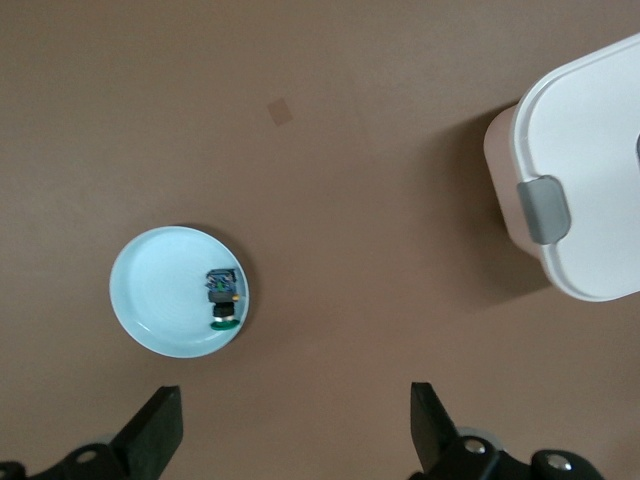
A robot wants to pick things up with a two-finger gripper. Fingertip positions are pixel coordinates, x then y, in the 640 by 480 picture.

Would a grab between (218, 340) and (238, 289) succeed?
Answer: No

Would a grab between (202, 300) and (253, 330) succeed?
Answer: Yes

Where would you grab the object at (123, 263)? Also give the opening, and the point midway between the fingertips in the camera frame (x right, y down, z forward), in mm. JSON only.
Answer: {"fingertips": [[206, 315], [235, 343]], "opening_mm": 56, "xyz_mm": [-141, 118, 536]}

